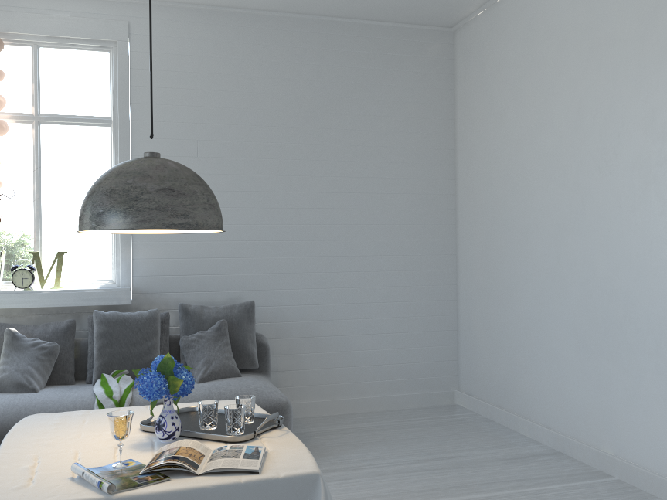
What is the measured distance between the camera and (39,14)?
18.7ft

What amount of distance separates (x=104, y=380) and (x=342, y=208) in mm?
2611

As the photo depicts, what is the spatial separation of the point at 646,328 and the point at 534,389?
1402 mm

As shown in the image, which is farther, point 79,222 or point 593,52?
point 593,52

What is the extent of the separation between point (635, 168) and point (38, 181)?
458 cm

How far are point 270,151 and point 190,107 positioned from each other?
2.58 ft

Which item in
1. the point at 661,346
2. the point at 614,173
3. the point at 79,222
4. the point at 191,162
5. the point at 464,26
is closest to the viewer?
the point at 79,222

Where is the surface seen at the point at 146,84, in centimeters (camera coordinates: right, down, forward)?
(-161, -142, 593)

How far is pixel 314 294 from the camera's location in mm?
6320

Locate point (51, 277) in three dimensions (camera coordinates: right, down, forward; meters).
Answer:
(-2.36, 0.23, 5.77)

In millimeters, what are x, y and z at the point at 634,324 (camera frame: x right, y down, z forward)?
(1903, 468, 4293)

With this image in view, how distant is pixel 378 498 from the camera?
4.15 m

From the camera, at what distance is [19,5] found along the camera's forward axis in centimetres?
566

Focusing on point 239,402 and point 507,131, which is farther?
point 507,131

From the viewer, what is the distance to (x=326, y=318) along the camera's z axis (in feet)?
20.8

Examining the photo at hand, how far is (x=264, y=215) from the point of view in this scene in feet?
20.3

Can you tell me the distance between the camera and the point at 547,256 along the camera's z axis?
17.1ft

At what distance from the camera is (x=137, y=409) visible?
138 inches

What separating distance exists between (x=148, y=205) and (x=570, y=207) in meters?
3.35

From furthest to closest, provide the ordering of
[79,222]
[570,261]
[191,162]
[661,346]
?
1. [191,162]
2. [570,261]
3. [661,346]
4. [79,222]

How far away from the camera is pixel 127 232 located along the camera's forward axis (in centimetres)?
311

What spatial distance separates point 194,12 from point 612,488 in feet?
16.3

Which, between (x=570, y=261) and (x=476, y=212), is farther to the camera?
(x=476, y=212)
